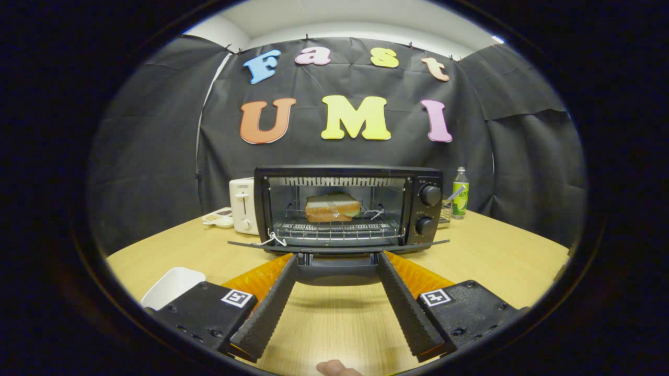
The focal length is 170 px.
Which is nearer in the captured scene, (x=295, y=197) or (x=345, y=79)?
(x=295, y=197)

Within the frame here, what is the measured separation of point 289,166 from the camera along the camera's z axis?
0.265 m

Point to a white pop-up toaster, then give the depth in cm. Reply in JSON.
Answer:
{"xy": [241, 204], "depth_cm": 38.3}

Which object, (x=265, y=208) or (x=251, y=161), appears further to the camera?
(x=251, y=161)

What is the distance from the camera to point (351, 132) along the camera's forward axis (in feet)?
2.585

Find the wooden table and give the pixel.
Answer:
[496,261]

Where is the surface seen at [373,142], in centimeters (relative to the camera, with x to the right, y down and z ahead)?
(17.1, -29.1, 78.6)

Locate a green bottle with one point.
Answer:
(459,192)

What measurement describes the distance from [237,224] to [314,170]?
31.0cm

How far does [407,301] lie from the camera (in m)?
0.072

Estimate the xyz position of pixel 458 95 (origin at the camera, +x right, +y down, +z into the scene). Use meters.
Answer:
(0.812, -0.768, 0.732)

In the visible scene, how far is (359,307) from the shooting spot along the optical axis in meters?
0.168

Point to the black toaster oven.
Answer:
(348,209)

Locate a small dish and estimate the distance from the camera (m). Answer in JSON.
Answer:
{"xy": [220, 216], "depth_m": 0.483}

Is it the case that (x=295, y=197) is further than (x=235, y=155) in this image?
No

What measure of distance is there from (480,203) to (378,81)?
103.6cm

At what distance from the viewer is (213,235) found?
0.370 metres

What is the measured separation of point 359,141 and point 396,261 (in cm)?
75.3

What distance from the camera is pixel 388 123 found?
2.576 feet

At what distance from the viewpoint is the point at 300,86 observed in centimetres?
77.7

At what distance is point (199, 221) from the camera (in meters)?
0.467

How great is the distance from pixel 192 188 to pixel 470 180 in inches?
62.48

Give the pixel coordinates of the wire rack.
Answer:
(335, 229)
